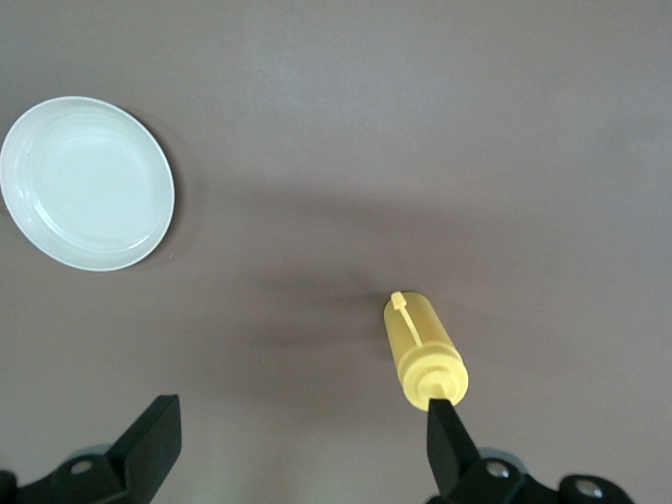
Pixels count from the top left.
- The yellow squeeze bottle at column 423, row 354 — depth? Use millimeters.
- 390 millimeters
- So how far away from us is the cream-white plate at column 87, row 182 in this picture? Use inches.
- 19.6 inches
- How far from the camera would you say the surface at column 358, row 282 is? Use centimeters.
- 53.5 centimeters
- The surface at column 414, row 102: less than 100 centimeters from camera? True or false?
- True
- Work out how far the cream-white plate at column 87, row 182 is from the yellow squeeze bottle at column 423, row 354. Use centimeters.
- 43.0 centimeters
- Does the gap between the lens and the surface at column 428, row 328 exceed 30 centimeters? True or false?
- True
